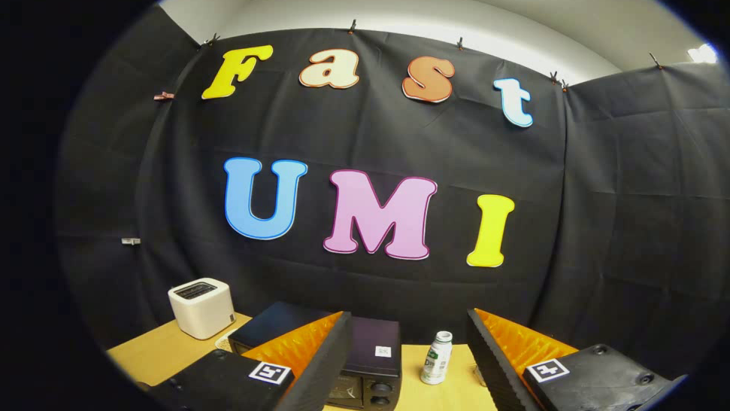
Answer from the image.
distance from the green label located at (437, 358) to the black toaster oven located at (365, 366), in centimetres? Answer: About 20.8 centimetres
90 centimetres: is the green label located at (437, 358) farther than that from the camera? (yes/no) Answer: No
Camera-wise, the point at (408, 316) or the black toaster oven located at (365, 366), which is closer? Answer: The black toaster oven located at (365, 366)
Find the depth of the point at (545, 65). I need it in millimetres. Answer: About 816 millimetres
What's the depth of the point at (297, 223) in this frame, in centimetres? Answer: About 82.8 centimetres
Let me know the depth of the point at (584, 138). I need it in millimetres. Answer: About 715 millimetres
